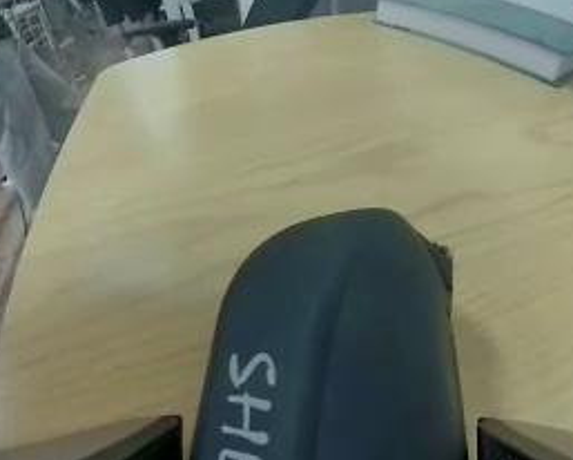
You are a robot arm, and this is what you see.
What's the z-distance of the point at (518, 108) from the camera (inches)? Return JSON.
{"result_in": 9.1}
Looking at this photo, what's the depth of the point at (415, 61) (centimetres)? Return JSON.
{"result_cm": 30.5}
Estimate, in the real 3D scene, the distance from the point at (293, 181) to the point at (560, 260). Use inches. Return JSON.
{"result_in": 5.9}
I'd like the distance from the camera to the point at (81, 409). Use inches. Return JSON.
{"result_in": 4.6}
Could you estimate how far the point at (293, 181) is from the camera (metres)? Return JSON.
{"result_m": 0.196}
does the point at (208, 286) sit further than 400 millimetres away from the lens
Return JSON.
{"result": false}
